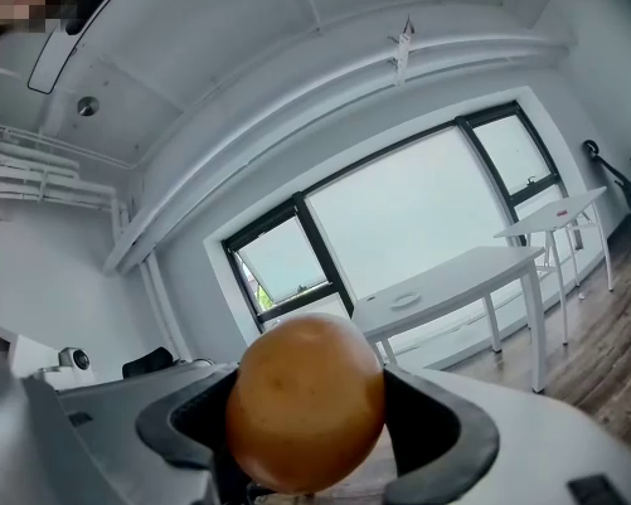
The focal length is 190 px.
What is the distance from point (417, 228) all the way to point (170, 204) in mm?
2017

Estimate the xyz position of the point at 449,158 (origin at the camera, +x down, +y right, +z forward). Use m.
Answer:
(-0.831, 1.148, 1.393)

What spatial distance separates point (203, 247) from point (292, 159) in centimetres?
110.0

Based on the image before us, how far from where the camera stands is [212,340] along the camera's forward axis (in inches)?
62.85

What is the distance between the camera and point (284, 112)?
41.70 inches

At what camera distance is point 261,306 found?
1861mm

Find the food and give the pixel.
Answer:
[304, 399]

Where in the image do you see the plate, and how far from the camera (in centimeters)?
[403,300], 82.1 centimeters

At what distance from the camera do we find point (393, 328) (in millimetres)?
655

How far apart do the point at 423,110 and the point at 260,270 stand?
200.2 cm

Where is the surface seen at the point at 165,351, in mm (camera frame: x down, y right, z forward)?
(643, -993, 954)

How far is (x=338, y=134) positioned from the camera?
4.245ft

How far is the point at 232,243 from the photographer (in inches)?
72.03

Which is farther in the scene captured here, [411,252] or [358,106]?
[411,252]

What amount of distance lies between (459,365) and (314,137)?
199.2 centimetres

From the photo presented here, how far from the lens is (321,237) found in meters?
1.603

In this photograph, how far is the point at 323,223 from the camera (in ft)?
5.478

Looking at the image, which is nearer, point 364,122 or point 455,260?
point 455,260

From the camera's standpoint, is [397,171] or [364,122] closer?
[364,122]
